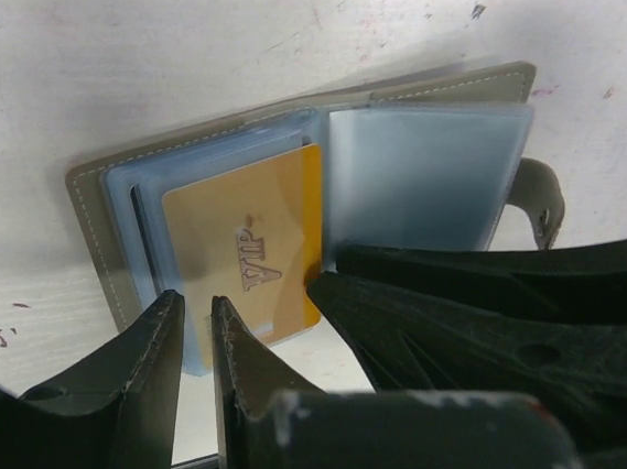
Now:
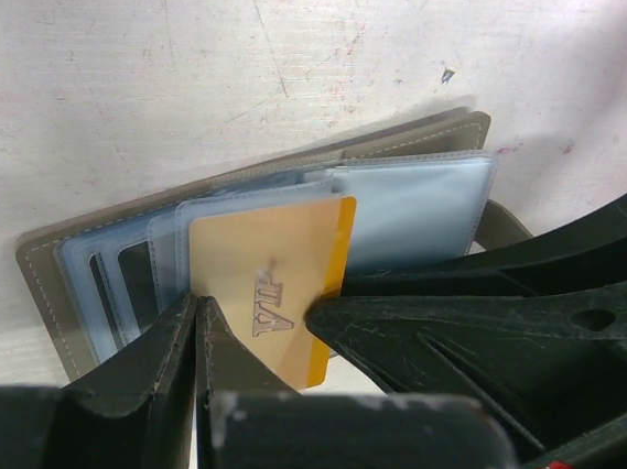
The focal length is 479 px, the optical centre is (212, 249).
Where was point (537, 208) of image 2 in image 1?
[575, 157]
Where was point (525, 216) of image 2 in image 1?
[562, 166]
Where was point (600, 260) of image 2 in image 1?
moved
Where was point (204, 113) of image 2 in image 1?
[242, 43]
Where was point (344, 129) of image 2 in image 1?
[375, 63]
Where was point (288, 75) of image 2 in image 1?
[321, 6]
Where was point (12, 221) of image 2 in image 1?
[69, 142]
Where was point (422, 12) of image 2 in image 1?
out of view
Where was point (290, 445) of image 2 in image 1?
on the gripper
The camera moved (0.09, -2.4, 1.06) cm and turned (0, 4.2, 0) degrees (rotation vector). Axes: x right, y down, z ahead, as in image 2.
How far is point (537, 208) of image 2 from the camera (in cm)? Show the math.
Same point in image 1: (575, 157)
Lens distortion: small
Without the rotation = (575, 157) rotated by (0, -4.2, 0) degrees = (523, 162)
Shift in y = 162 - 208 = -46 px
Pixels from centre = 162 - 249 = -87 px
Depth = (focal length · move down - pixels from centre · move ahead) / shift = (479 · (-2.4) - (-87) · 1.06) / (-46) = (-1149.6 - (-92.22)) / (-46) = -1057.38 / (-46) = 23.0 cm
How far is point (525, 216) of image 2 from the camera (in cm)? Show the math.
Same point in image 1: (562, 166)
Lens distortion: small
Without the rotation = (562, 166) rotated by (0, -4.2, 0) degrees = (511, 170)
Shift in y = 170 - 216 = -46 px
Pixels from centre = 170 - 249 = -79 px
Depth = (focal length · move down - pixels from centre · move ahead) / shift = (479 · (-2.4) - (-79) · 1.06) / (-46) = (-1149.6 - (-83.74)) / (-46) = -1065.86 / (-46) = 23.2 cm
